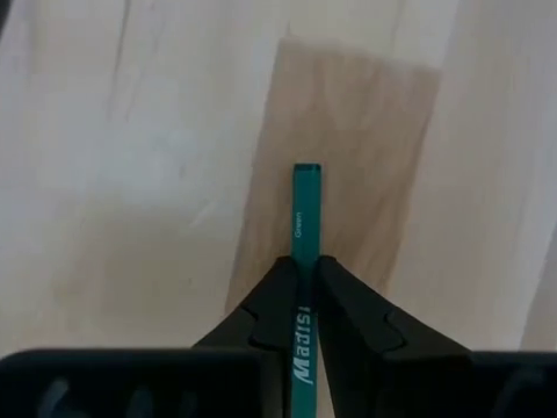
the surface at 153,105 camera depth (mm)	104
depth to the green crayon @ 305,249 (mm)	106
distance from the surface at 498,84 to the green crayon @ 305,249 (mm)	71
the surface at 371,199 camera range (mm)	108
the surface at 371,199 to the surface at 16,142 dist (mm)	102
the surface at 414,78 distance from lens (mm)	104
